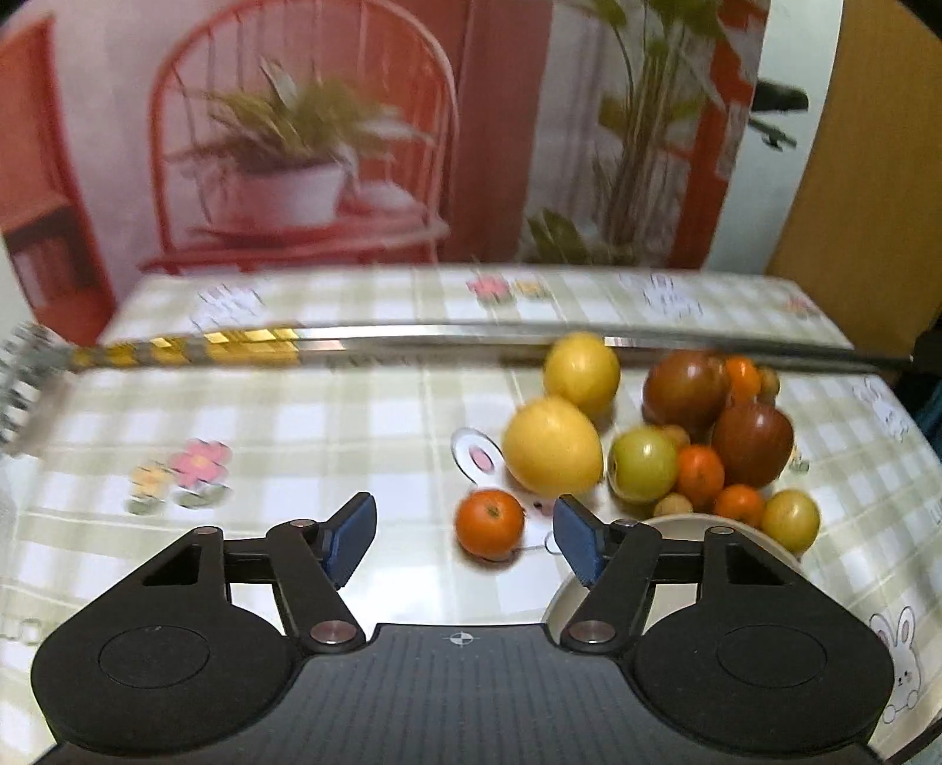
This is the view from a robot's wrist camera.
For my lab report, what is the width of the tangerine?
around 3.8 cm
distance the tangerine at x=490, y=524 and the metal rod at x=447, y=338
around 15.7 cm
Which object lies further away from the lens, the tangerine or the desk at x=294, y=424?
the desk
